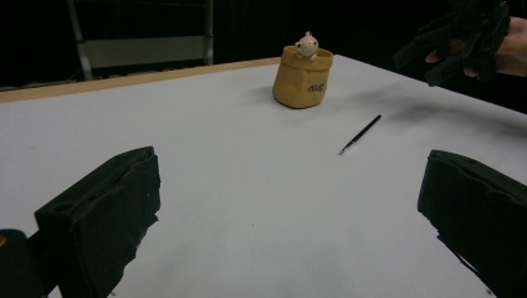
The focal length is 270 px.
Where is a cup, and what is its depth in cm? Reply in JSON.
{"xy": [302, 76], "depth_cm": 38.1}
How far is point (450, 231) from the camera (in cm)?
7.6
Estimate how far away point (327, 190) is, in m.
0.258
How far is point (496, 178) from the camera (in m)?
0.070
